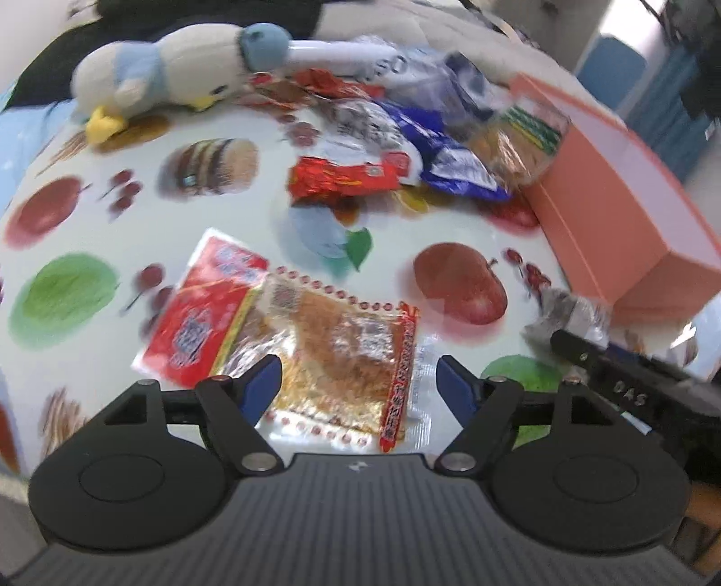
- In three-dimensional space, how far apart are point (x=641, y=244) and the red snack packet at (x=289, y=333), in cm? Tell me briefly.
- As the crow flies, point (x=641, y=244) to the red snack packet at (x=289, y=333) is 29.3 centimeters.
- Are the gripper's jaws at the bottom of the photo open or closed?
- The gripper's jaws are open, with a gap between them.
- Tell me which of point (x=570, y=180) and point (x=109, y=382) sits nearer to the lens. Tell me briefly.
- Between point (x=570, y=180) and point (x=109, y=382), the one closer to the camera is point (x=109, y=382).
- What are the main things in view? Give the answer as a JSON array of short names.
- ["stuffed toy", "red packets", "blue packet", "clear packet with brown contents", "salmon-coloured box", "table with a printed surface", "black gripper", "second black robot arm"]
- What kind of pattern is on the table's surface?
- The white surface is printed with colourful pictures of food, including red and green fruit and cherries.
